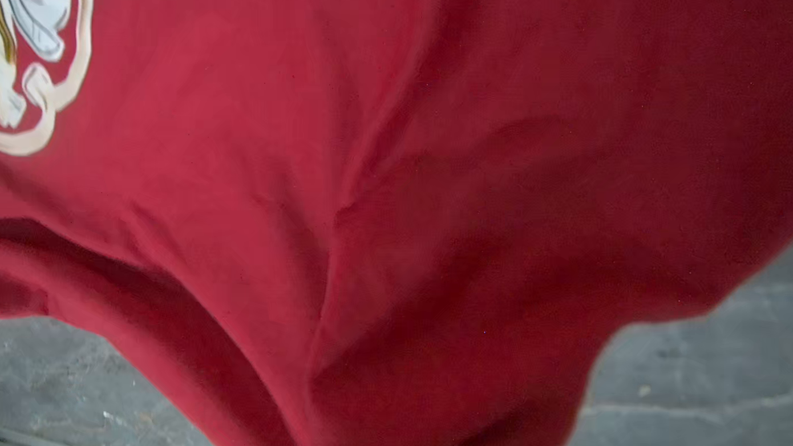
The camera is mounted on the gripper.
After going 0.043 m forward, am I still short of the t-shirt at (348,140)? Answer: Yes.
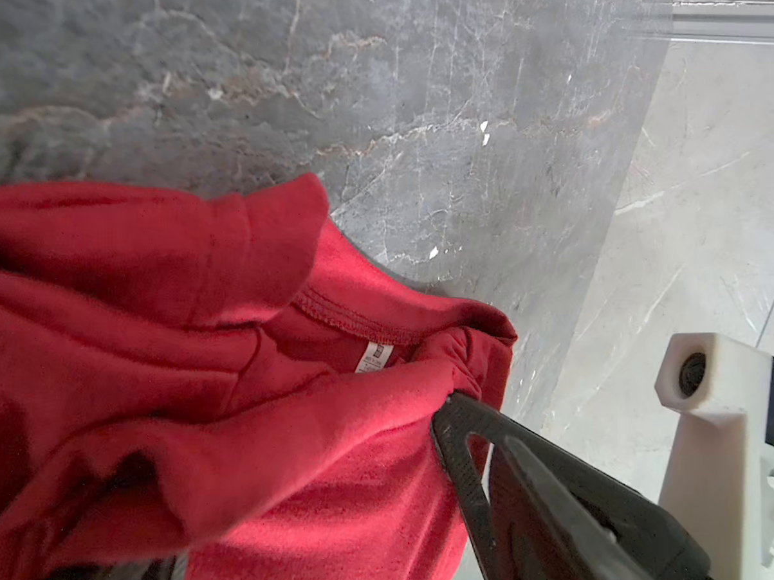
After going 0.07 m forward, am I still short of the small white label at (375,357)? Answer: No.
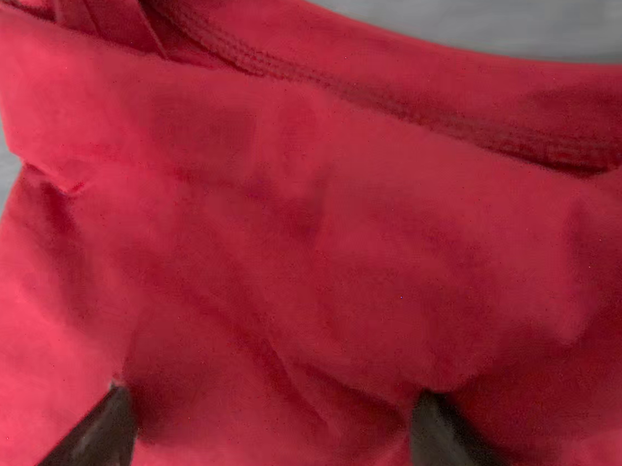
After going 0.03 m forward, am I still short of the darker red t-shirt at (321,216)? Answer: No.
